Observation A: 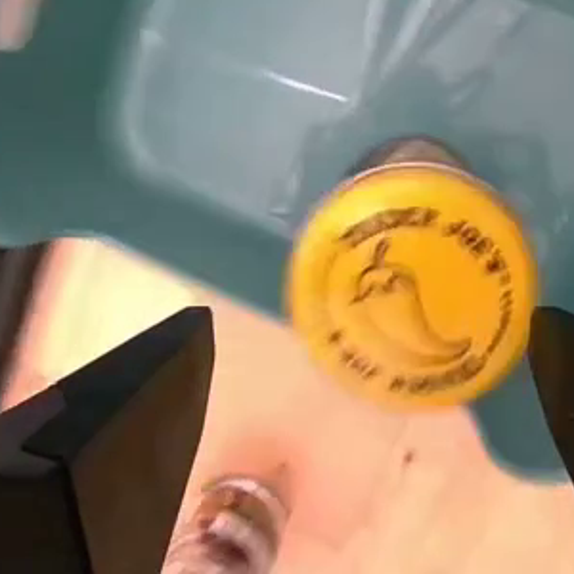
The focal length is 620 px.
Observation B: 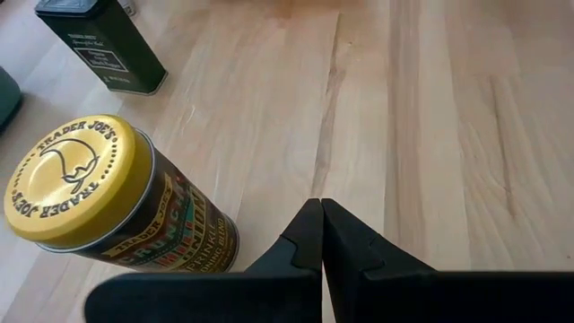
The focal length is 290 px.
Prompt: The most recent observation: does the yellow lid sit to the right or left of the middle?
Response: left

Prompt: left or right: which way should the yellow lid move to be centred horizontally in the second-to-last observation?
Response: left

